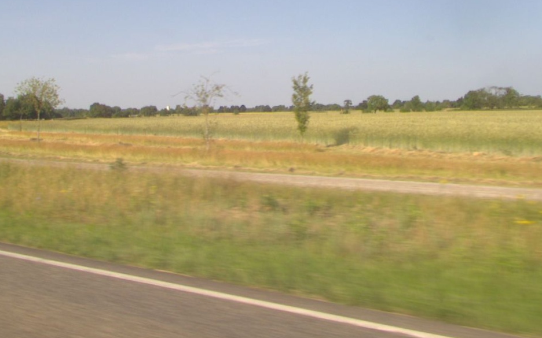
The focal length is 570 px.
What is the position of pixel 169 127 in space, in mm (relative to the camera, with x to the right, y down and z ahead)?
(-10753, -4236, 59242)

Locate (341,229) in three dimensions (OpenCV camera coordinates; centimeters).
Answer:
(115, 95, 967)

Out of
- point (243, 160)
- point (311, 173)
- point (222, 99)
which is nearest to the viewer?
point (311, 173)

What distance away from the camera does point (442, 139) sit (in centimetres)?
3462

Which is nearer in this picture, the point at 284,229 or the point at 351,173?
the point at 284,229

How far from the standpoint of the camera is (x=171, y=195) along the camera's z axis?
12513 millimetres

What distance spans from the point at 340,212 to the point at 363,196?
167cm

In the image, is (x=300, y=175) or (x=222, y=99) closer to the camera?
(x=300, y=175)

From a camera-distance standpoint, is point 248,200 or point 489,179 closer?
point 248,200

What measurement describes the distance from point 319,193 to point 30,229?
686cm

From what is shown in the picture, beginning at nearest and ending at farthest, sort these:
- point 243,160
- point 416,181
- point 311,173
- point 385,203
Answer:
point 385,203
point 416,181
point 311,173
point 243,160

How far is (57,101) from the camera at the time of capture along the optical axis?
35896 millimetres

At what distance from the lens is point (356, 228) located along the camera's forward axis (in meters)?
8.70

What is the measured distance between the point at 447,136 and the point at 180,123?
35.2 metres

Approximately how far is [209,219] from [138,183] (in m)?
4.63

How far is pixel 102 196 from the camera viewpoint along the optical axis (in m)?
12.1

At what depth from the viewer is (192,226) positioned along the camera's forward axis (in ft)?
30.2

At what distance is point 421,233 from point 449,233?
40cm

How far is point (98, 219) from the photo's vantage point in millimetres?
9775

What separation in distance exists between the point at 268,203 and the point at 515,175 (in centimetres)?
1106

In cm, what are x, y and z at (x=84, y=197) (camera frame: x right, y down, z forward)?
(-419, 63, 1249)

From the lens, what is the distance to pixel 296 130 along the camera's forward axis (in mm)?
45402

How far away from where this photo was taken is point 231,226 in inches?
351
